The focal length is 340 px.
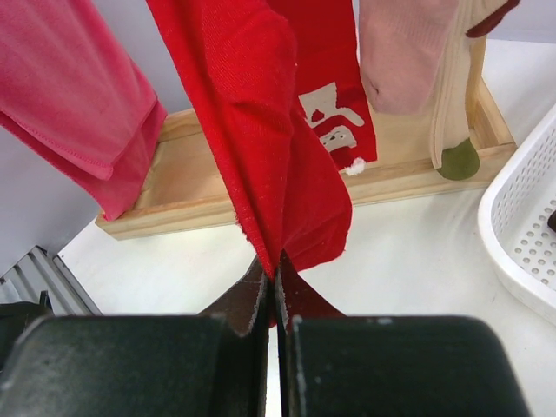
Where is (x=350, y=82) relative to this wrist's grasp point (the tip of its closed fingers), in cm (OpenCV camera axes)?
(6.2, -12.4, 12.7)

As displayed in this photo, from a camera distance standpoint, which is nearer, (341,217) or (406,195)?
(341,217)

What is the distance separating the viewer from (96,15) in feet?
1.658

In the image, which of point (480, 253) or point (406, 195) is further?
point (406, 195)

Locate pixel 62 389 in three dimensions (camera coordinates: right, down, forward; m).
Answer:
(-0.019, 0.016, 0.030)

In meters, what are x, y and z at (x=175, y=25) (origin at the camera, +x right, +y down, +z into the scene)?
(-0.031, -0.057, 0.105)

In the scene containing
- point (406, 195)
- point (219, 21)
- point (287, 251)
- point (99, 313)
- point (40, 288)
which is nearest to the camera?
point (219, 21)

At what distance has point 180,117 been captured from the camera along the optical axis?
0.625 metres

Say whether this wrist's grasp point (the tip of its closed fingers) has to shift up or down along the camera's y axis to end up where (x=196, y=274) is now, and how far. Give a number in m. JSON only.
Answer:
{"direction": "down", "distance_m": 0.067}

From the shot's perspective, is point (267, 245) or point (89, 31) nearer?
point (267, 245)

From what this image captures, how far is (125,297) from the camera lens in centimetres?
47.8

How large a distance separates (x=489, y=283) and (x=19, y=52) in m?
0.562

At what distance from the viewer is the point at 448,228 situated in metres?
0.383

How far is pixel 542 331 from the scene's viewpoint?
0.981 feet

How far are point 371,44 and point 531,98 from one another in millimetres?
342

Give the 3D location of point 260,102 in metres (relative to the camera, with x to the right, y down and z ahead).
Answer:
(-0.005, -0.034, 0.108)

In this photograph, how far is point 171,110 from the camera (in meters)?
0.702

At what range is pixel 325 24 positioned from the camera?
0.763 ft

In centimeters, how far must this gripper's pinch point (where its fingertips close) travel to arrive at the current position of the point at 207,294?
31.4

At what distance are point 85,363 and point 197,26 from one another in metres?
0.104

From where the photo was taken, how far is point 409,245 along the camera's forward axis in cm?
38.7

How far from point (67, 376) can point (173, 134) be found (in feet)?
2.188

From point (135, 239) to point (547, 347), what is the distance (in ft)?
1.733

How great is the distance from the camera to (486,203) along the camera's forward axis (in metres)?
0.294

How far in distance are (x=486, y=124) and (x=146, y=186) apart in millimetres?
520

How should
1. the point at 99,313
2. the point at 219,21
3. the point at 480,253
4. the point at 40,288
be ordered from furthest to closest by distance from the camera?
the point at 40,288, the point at 99,313, the point at 480,253, the point at 219,21

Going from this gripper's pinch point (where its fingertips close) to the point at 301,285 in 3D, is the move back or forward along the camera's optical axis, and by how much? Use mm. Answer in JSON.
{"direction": "back", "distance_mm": 47}
